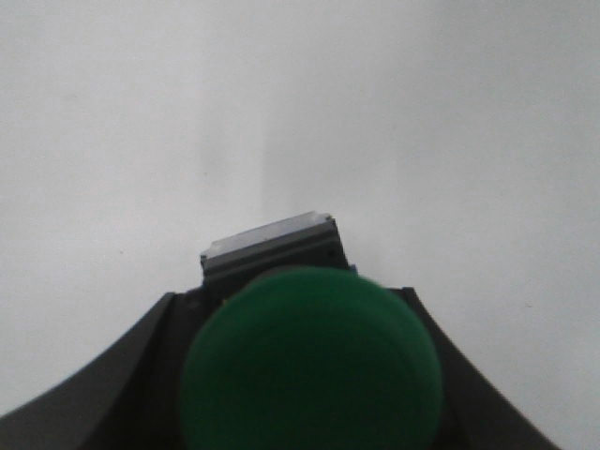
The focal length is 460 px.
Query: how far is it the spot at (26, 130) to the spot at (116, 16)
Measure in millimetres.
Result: 59 mm.
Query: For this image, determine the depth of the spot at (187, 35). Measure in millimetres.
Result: 190 mm.
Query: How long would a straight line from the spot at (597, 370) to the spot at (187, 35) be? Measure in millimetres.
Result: 220 mm.
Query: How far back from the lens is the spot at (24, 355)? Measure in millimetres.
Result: 189 mm.
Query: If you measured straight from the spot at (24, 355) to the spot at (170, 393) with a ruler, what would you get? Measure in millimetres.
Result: 139 mm.
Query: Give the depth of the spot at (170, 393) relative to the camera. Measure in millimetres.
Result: 83 mm.
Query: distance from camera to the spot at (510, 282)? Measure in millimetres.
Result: 194 mm.
